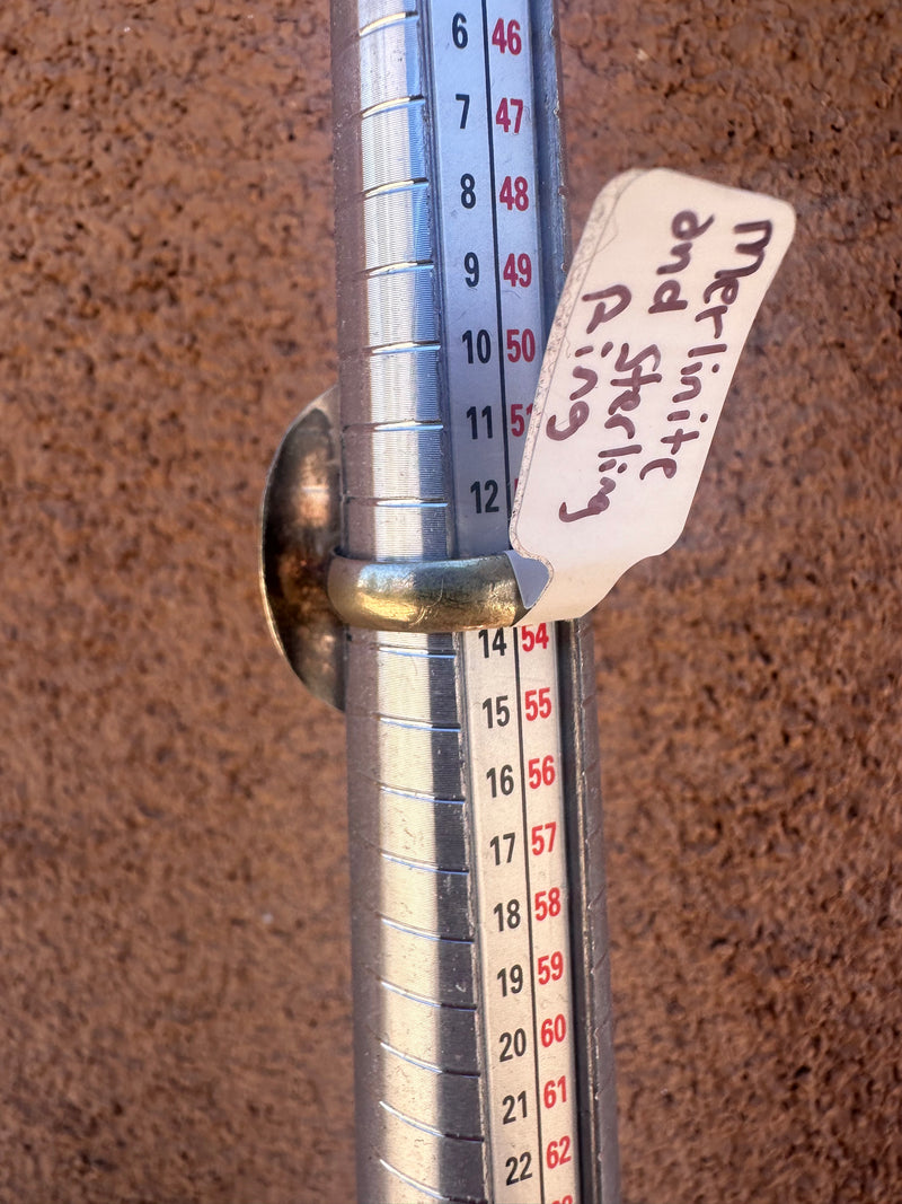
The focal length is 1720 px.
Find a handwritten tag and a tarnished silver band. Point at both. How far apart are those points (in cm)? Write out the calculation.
Handwritten tag: at (637, 378), depth: about 11.8 cm
Tarnished silver band: at (425, 594), depth: about 12.5 cm
Gap across the image: about 2.1 cm
Depth gap = 12.5 - 11.8 = 0.7 cm
Straight-line distance = sqrt(gap across the image^2 + depth gap^2) = sqrt(2.1^2 + 0.7^2) = 2.2 cm
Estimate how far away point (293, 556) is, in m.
0.14
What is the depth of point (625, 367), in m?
0.12
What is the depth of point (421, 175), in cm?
12.5
